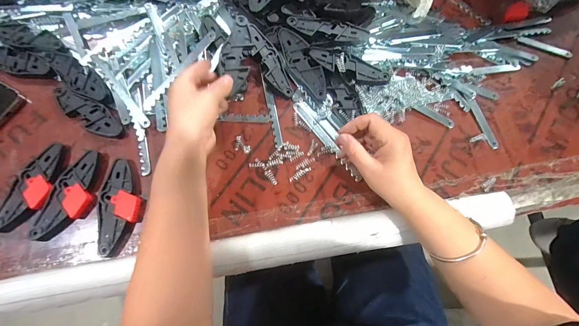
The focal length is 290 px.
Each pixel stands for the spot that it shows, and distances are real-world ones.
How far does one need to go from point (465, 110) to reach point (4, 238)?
64.8 cm

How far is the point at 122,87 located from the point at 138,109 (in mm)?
43

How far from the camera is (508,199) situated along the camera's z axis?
0.38 m

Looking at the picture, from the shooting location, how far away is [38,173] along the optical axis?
1.236ft

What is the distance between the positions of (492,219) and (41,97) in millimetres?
660

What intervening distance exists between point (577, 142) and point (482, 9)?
0.872 ft

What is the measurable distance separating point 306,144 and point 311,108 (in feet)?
0.19

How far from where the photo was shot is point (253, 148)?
405 millimetres

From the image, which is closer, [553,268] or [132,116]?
[132,116]

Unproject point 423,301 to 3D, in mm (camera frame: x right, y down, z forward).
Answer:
(219, 226, 468)

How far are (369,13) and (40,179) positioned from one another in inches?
20.70

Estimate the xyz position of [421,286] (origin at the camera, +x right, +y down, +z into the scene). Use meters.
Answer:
(0.223, 0.208, 0.482)

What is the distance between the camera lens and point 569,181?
1.296ft

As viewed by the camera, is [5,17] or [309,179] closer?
[309,179]

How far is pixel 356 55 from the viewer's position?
44.7 cm

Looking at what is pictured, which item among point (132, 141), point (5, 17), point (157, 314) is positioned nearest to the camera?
point (157, 314)

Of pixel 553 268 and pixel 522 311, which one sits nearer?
pixel 522 311

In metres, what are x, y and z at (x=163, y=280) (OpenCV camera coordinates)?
(-0.121, 0.112, 0.274)

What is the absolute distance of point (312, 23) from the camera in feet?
1.44

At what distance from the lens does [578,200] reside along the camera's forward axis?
38.5cm

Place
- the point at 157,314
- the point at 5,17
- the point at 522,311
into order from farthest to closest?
the point at 5,17 → the point at 522,311 → the point at 157,314

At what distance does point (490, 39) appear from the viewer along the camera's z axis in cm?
46.5

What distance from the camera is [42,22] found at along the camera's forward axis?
0.46 m
